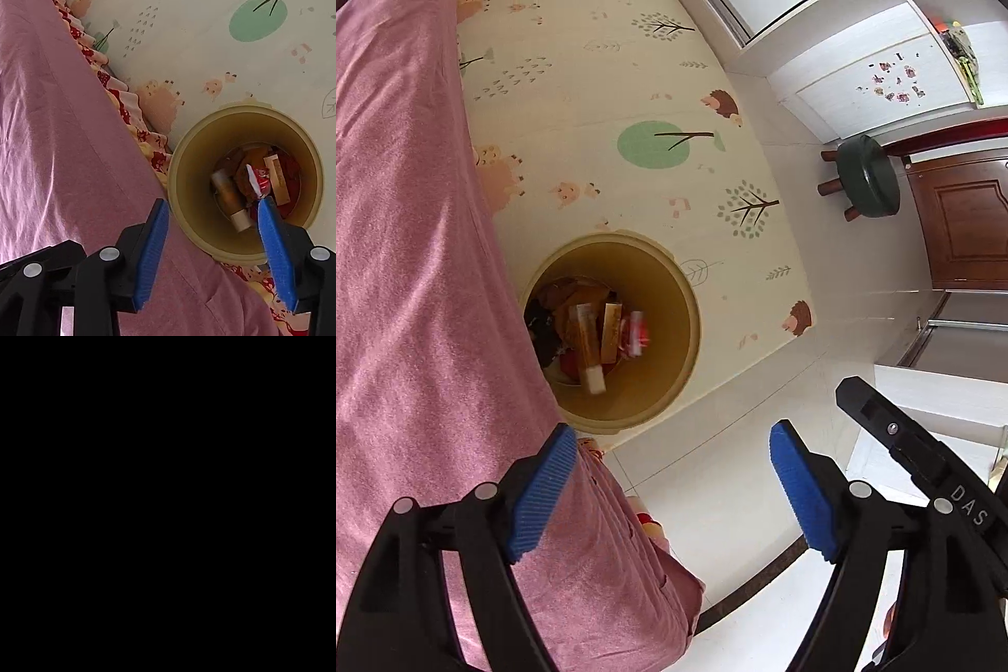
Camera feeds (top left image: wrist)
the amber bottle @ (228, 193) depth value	67 centimetres.
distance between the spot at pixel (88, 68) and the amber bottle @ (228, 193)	48 centimetres.
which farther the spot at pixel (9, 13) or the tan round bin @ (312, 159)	The spot at pixel (9, 13).
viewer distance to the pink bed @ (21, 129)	36 centimetres.
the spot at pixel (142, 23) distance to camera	89 centimetres.
